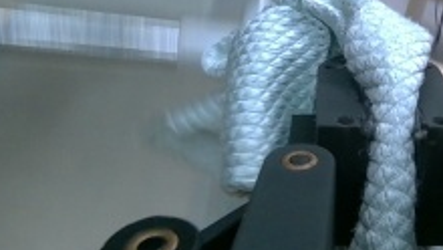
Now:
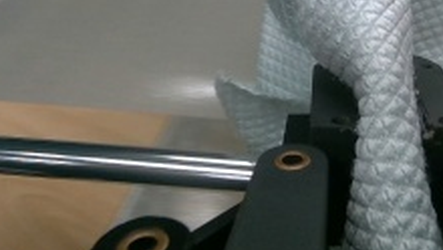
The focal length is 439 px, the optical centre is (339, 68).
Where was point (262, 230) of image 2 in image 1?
on the gripper
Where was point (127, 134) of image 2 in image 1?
out of view
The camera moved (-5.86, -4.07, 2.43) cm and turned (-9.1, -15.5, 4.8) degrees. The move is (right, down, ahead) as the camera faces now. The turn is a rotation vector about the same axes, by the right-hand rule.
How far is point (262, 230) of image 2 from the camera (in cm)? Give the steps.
In image 1: it moves with the camera, so can't triangulate
Depth ≈ 5.7 cm
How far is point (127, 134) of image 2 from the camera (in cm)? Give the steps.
In image 1: out of view, so can't triangulate
Depth ≈ 37.3 cm
